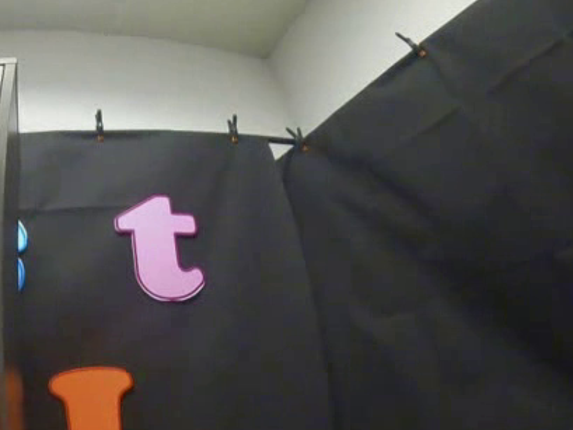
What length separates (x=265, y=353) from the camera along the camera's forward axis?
1.000m

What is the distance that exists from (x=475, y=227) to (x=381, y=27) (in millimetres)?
1141

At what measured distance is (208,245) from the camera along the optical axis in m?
1.104

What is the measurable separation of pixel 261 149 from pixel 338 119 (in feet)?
0.879

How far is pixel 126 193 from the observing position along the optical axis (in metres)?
1.092

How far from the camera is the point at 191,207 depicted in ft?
3.772

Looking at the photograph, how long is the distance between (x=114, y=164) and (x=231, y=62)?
1.383m

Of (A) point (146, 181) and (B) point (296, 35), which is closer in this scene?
(A) point (146, 181)

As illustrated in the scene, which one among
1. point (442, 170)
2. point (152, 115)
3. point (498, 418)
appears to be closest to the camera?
point (498, 418)

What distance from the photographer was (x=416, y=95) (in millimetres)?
1068

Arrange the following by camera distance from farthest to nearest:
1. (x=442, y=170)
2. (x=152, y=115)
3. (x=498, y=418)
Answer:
(x=152, y=115), (x=442, y=170), (x=498, y=418)

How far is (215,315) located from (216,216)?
0.310 metres

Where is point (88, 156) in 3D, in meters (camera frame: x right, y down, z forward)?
(-0.507, -0.197, 1.121)

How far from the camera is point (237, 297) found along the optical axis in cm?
105.5

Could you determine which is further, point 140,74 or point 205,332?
point 140,74

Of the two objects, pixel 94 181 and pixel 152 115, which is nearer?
pixel 94 181

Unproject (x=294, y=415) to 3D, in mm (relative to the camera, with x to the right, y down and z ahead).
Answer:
(42, 506, 941)

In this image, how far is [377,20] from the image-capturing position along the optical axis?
65.15 inches

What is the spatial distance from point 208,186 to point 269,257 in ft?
0.894

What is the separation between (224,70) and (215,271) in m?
1.497

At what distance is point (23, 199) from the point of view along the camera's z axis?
956 millimetres

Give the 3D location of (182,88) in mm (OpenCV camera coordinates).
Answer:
(-416, -660, 1950)

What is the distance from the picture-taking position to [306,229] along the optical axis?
128.7cm
